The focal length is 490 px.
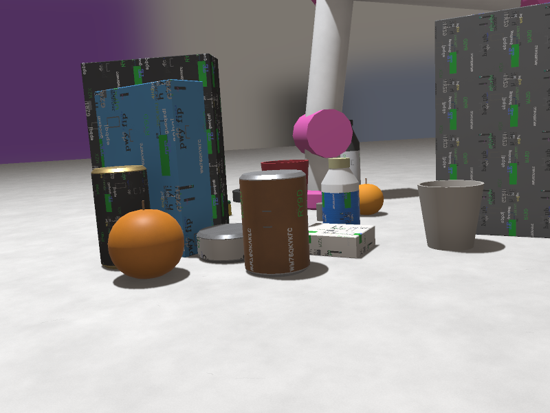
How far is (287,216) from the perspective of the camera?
0.52 m

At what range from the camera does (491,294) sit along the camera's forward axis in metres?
0.44

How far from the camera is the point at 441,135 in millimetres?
674

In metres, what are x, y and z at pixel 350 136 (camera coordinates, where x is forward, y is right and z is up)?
(0.951, 0.146, 0.135)

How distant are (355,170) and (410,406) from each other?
0.87 metres

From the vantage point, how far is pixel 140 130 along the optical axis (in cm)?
65.0

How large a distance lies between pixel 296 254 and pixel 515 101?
0.35 metres

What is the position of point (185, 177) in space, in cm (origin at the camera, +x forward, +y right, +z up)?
(62.9, -11.5, 3.7)

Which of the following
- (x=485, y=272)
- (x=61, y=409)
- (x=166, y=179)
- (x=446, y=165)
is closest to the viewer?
(x=61, y=409)

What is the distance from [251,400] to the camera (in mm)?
286

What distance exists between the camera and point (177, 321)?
1.366 ft

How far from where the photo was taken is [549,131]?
61.0 cm

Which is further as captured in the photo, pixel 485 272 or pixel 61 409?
pixel 485 272

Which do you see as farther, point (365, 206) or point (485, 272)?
point (365, 206)

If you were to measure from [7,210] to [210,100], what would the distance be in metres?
0.75

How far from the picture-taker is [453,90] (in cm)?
65.8

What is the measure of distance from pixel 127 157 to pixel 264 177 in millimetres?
257

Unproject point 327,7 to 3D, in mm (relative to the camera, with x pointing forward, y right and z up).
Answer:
(931, 100, 377)

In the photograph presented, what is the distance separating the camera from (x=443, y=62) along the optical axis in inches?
25.93

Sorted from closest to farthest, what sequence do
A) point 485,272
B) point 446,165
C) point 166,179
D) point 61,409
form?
point 61,409 < point 485,272 < point 166,179 < point 446,165

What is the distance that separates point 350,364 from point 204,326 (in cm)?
13.3

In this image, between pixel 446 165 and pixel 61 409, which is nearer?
pixel 61 409

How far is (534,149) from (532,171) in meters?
0.03
